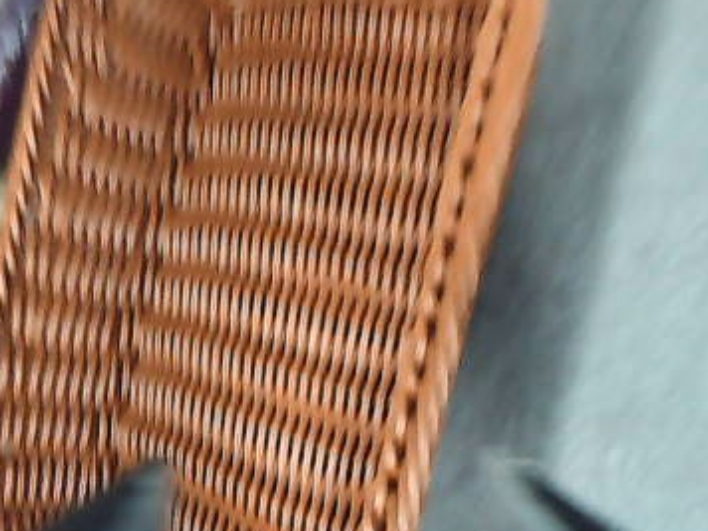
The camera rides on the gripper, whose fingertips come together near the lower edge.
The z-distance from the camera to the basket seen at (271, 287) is 313 mm.
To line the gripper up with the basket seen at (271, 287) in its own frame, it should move 27 mm left and 36 mm down.
